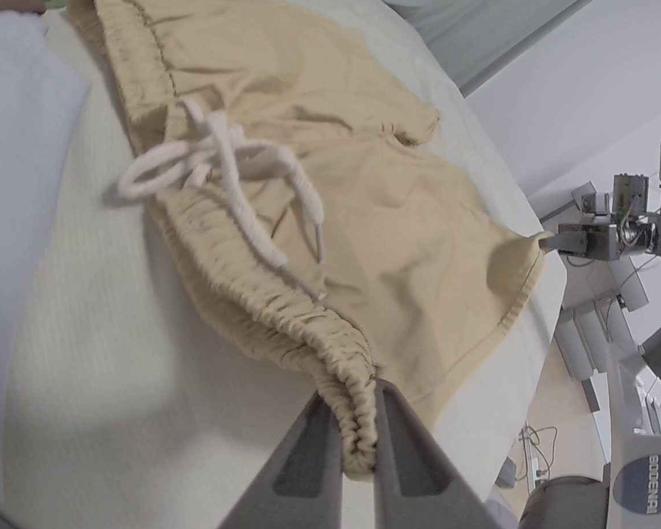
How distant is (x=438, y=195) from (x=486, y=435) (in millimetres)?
250

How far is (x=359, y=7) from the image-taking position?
0.620 metres

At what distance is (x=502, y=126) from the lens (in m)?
1.782

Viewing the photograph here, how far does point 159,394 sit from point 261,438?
1.80 inches

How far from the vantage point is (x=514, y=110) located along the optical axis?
1.691 m

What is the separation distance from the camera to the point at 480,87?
178.5 cm

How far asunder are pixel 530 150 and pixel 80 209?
234.1 centimetres

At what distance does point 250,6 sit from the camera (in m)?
0.191

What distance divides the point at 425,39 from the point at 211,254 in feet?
6.155

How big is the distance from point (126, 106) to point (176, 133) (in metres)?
0.035

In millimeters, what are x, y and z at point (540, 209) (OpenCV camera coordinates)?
(1680, -409, 2028)

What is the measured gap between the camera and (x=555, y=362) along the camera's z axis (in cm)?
181.5

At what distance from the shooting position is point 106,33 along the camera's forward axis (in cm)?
11.6

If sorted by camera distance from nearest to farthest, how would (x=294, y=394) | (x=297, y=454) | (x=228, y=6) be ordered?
(x=297, y=454), (x=294, y=394), (x=228, y=6)

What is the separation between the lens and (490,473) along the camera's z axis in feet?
0.691

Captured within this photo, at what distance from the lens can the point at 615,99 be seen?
4.109 ft

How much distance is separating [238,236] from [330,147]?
0.421 feet

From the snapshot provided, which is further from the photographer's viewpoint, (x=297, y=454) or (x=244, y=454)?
(x=244, y=454)

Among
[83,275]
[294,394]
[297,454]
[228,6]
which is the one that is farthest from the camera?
[228,6]

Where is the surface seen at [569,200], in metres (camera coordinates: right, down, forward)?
(1.864, -0.458, 1.862)

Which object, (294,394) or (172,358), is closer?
(172,358)

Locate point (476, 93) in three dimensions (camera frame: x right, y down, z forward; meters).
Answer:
(1.077, -1.251, 1.823)
